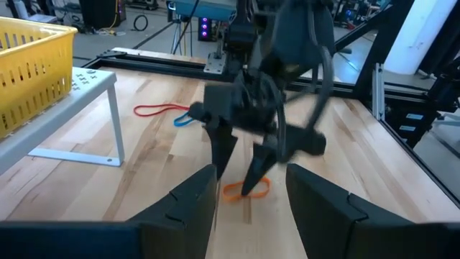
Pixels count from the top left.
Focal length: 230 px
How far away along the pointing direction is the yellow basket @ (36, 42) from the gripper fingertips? Around 0.079 meters to go.
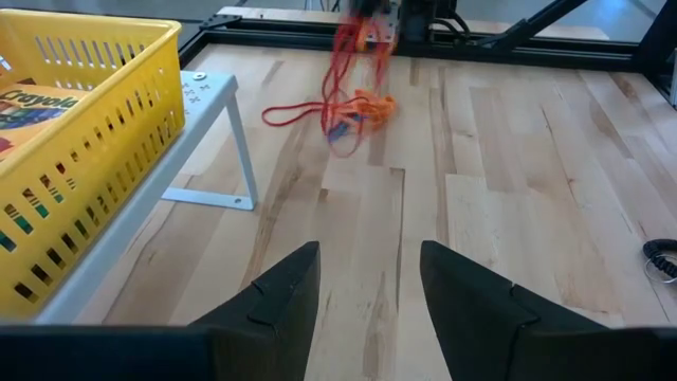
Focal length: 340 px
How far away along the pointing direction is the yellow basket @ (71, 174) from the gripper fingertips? Around 0.024 meters to go.
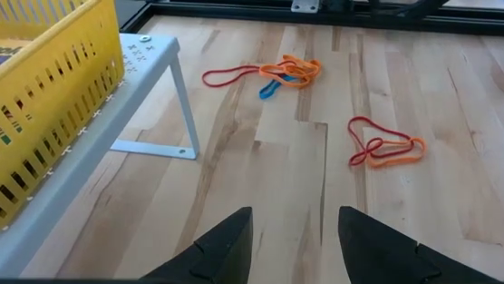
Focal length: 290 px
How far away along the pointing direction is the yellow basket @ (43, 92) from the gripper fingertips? Around 0.039 meters to go.
